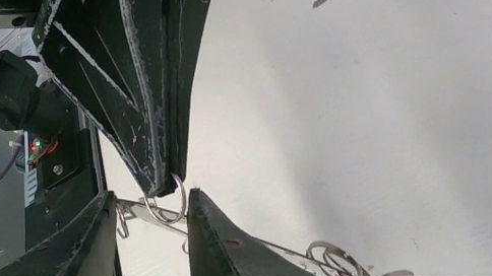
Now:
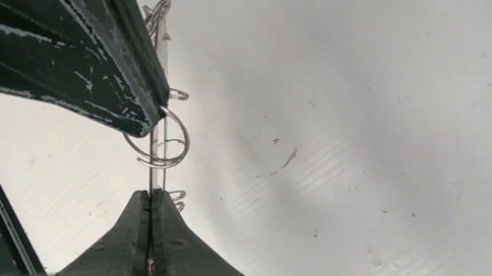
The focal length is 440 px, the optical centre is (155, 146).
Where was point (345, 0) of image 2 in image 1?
[465, 152]
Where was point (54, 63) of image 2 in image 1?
moved
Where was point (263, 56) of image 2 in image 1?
[372, 186]
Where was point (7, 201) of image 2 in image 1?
[116, 254]
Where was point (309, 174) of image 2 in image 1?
out of view
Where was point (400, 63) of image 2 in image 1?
out of view
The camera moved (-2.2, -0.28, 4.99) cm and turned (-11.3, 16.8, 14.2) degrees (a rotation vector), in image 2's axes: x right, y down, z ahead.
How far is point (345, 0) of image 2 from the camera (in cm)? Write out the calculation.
In image 1: (465, 152)
Lens distortion: small
Without the rotation = (465, 152) rotated by (11.3, -16.8, -14.2) degrees = (291, 16)
Disparity in x = 291 - 345 = -54 px
Pixels from centre = 291 - 155 = 136 px
Depth = (focal length × move right - pixels from centre × move ahead) / disparity = (440 × (-2.2) - 136 × 4.99) / (-54) = (-968 - 678.64) / (-54) = -1646.64 / (-54) = 30.5 cm
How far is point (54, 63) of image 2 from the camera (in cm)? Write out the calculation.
In image 1: it moved, so can't triangulate
Depth by eye ≈ 11.2 cm
